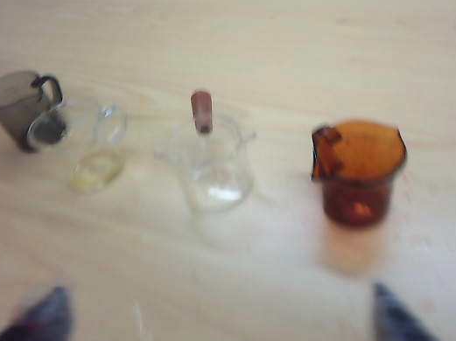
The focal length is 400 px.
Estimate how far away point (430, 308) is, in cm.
24.8
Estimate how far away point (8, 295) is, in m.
0.294
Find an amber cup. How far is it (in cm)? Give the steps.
Position in the image: (360, 155)
Edges: (357, 226), (360, 121)
Apparent size = √((360 − 357)² + (226 − 121)²) = 105 px
Physical size ≈ 7.6 cm
Depth = focal length × physical size / apparent size = 400 × 7.6 / 105 = 29.0 cm
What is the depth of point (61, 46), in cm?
54.6
